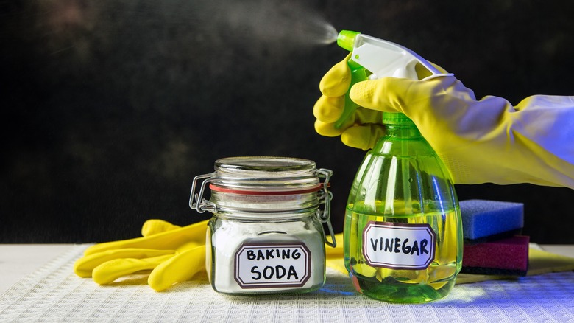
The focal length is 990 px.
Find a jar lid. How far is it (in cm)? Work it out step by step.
Position in the image: (266, 175)
Endpoints: (215, 175), (317, 175)
Size in the image = 317 - 215 = 102 px
Physical size: about 8.7 cm
Depth = focal length * physical size / size in the image = 990 * 8.7 / 102 = 84.4 cm
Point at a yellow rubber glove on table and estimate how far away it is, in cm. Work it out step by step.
Position in the image: (149, 255)
Endpoints: (73, 267), (204, 246)
Size in the image = sqrt((204 - 73)^2 + (267 - 246)^2) = 133 px
Physical size: about 12.3 cm
Depth = focal length * physical size / size in the image = 990 * 12.3 / 133 = 91.6 cm
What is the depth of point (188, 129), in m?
1.09
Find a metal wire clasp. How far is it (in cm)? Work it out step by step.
Position in the image: (327, 204)
Endpoints: (323, 168), (330, 245)
Size in the image = sqrt((330 - 323)^2 + (245 - 168)^2) = 77 px
Physical size: about 6.9 cm
Depth = focal length * physical size / size in the image = 990 * 6.9 / 77 = 88.7 cm
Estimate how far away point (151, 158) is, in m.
1.09
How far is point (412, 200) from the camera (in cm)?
82.5
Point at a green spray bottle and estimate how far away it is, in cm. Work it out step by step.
Position in the image: (399, 195)
Endpoints: (380, 40), (413, 301)
Size in the image = sqrt((413 - 380)^2 + (301 - 40)^2) = 263 px
Physical size: about 22.1 cm
Depth = focal length * physical size / size in the image = 990 * 22.1 / 263 = 83.2 cm
